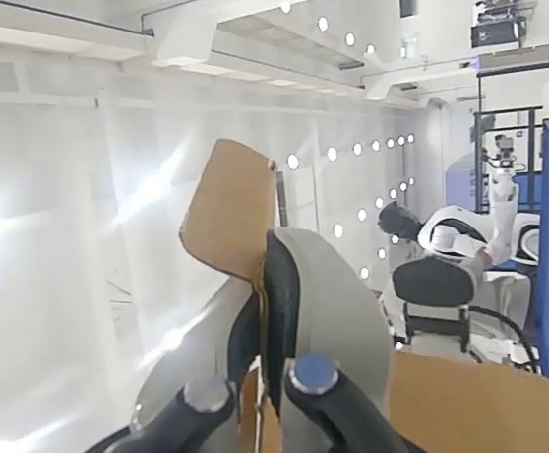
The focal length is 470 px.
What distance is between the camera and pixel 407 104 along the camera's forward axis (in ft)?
25.181

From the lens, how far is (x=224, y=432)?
8.2 centimetres

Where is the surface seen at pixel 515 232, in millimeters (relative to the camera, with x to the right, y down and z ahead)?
(1239, 34, 2458)

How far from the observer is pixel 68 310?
410.0 cm

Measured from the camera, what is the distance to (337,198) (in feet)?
24.001

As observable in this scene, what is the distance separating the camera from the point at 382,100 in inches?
308.61

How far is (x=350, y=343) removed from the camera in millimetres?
97

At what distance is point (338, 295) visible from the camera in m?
0.103

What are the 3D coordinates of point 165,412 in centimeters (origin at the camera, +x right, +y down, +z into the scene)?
(-1.8, 3.3, 8.1)

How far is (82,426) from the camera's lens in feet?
13.127

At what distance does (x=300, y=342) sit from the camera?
0.318ft

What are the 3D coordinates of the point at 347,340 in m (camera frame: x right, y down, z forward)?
(0.016, 0.023, 0.097)
